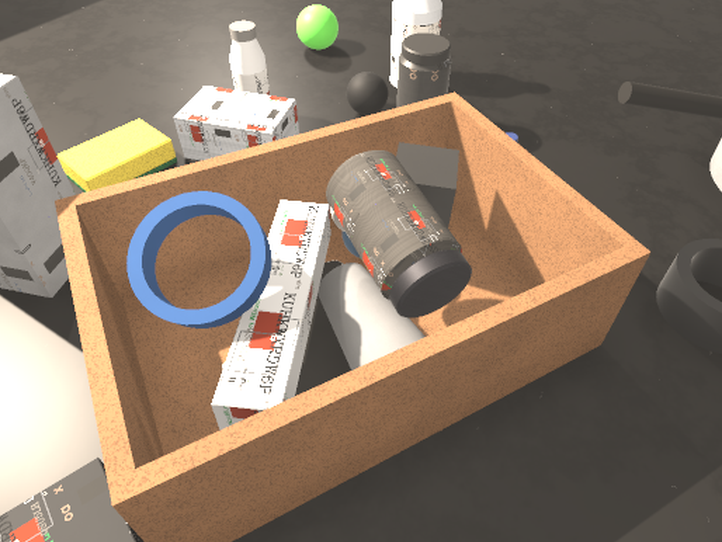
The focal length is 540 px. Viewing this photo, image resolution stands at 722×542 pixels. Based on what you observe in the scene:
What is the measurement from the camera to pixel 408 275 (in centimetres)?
36.8

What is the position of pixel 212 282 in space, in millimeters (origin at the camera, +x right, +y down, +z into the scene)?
(-142, 11, 531)

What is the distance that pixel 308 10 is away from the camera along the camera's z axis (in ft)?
2.698

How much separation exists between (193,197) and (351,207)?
11.5 centimetres

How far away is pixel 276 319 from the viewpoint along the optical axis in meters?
0.394

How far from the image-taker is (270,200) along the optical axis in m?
0.517

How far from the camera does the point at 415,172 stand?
481 millimetres

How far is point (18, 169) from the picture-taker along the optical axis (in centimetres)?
45.5

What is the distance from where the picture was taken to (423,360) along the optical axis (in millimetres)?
335

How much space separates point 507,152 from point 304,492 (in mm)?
328

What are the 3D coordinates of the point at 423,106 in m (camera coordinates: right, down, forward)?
(0.063, -0.165, 0.531)

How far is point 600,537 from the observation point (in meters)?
0.378

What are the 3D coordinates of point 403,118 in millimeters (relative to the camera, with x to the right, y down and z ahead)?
(42, -150, 524)

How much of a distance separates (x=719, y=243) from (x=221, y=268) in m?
0.482

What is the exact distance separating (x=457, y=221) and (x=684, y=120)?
1.338 ft

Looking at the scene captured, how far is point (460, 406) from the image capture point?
0.417 m
